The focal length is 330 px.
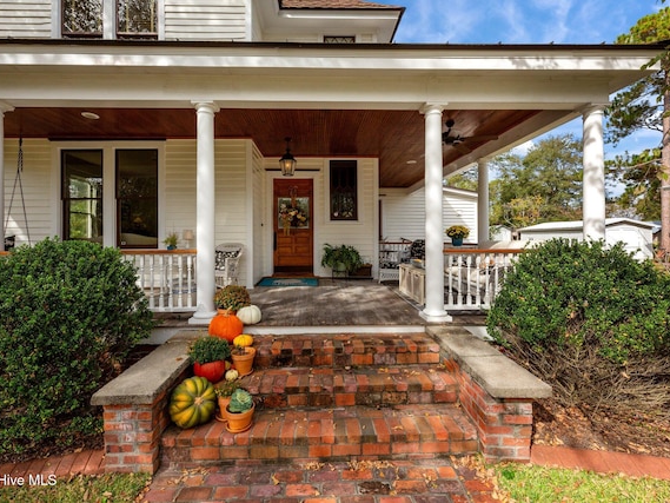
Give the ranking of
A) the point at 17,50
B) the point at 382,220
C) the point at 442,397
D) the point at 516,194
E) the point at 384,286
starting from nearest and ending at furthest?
1. the point at 442,397
2. the point at 17,50
3. the point at 384,286
4. the point at 382,220
5. the point at 516,194

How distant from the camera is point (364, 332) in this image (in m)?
3.53

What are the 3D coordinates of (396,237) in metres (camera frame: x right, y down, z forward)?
(2.07, -0.48, 11.20)

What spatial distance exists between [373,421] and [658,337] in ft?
7.29

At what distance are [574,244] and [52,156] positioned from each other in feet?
25.8

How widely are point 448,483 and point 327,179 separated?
595 centimetres

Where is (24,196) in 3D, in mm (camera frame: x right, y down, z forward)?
(-5536, -983, 5623)

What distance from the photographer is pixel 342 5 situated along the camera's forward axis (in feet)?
21.8

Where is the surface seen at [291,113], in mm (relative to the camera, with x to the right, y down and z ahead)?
(-632, -1971, 4636)

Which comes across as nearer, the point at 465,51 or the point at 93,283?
the point at 93,283

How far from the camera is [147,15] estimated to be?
5157 millimetres

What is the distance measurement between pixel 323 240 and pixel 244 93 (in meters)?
3.94

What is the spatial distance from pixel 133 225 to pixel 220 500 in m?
5.29

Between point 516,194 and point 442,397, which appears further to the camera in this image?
point 516,194

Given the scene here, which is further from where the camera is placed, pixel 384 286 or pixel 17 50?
pixel 384 286

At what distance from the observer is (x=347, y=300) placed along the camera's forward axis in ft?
15.5

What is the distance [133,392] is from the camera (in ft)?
6.92

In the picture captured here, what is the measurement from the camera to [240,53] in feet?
11.1

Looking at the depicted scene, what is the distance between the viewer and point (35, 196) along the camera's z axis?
18.5 ft

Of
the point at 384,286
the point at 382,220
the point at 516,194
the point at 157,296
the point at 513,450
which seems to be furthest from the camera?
the point at 516,194

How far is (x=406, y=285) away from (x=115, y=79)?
15.5 ft

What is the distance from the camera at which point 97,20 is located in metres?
5.10

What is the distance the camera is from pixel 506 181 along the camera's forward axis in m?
26.8
